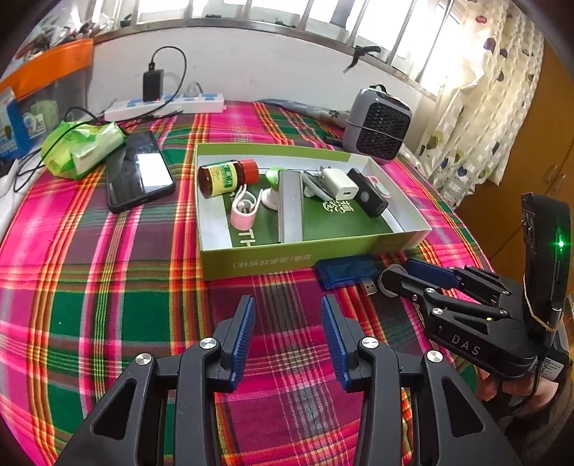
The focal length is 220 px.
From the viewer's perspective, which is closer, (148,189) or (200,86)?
(148,189)

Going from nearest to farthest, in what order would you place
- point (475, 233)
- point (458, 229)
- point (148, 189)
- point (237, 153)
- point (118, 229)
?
point (118, 229), point (148, 189), point (237, 153), point (458, 229), point (475, 233)

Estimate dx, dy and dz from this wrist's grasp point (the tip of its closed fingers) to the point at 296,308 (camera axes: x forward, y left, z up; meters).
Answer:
(0.025, -0.008, -0.012)

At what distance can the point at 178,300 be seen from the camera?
13.5 cm

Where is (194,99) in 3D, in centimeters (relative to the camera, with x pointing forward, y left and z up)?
(33.7, 17.9, 28.4)

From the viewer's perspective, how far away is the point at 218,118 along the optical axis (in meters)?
0.343

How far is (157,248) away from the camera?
0.154 meters

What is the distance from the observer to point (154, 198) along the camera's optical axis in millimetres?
184

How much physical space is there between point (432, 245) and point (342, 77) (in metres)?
0.488

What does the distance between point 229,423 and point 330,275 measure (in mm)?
126

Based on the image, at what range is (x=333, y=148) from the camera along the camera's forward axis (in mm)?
341

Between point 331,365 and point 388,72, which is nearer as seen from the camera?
point 331,365

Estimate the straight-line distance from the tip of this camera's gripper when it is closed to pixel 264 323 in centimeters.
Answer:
2.6

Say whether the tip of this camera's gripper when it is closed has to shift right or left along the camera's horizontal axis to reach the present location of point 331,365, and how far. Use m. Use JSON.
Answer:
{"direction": "right", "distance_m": 0.031}

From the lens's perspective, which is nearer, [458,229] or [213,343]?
[213,343]

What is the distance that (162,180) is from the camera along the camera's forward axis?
194 millimetres

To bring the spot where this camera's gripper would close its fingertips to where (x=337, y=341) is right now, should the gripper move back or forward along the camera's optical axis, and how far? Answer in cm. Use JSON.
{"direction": "back", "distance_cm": 4.9}

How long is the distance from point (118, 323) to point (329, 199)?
222 mm

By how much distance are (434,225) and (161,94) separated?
21.74 inches

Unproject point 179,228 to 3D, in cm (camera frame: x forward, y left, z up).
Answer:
(17.3, 9.1, 1.3)

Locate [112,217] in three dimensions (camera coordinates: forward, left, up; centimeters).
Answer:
(16.0, 16.3, 2.5)

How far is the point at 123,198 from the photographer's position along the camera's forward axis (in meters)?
0.167

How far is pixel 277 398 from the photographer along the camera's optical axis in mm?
111

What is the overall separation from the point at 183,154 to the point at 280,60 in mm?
381

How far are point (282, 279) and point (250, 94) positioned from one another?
494 mm

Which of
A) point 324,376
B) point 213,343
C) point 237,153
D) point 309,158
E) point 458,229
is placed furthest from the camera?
point 458,229

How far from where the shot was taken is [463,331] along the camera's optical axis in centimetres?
8.4
